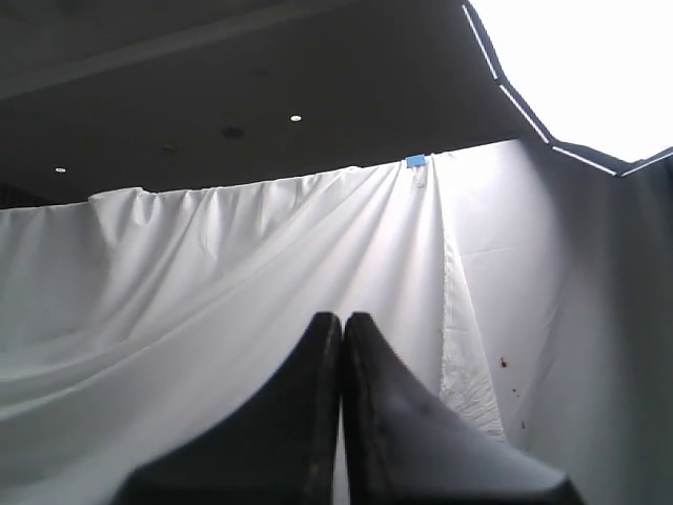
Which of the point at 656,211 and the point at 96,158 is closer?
the point at 656,211

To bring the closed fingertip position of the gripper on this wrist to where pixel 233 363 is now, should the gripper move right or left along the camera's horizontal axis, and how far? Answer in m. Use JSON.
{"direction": "left", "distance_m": 0.248}

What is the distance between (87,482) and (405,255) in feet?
3.040

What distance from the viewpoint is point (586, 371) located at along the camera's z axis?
3.714 ft

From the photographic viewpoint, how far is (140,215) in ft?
4.645

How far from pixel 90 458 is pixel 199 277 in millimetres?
498

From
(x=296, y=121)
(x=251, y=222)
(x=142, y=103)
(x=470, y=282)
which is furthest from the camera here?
(x=296, y=121)

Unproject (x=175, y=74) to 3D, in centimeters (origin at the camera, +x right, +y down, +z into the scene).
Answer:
(-92.7, -90.4, 301.2)

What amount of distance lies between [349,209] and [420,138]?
262.9cm

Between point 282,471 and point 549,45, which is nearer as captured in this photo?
point 282,471

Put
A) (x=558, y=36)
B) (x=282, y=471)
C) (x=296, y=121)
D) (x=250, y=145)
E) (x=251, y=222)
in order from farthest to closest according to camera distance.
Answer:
(x=250, y=145), (x=296, y=121), (x=251, y=222), (x=558, y=36), (x=282, y=471)

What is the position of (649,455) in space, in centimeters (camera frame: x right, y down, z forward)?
(64.0, 45.7, 106.5)

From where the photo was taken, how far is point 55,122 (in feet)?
11.262

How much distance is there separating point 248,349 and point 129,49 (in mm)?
2283

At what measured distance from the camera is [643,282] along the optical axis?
3.782 ft

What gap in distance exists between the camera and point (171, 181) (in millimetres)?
4411

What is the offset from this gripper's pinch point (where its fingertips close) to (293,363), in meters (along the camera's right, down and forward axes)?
(-0.009, -0.011, -0.030)

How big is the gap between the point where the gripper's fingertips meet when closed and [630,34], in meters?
1.015

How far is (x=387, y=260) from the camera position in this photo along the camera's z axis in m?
1.272

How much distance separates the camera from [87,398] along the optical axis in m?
1.290

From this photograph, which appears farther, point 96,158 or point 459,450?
point 96,158

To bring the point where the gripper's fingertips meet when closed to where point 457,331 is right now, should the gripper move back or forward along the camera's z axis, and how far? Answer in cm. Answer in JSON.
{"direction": "forward", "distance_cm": 105.6}

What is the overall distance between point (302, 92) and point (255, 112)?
0.389 metres

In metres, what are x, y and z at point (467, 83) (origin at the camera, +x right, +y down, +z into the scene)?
(0.803, -0.897, 3.174)

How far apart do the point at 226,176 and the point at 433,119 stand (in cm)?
182.9

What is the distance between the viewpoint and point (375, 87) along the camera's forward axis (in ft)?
10.506

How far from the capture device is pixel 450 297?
3.943 feet
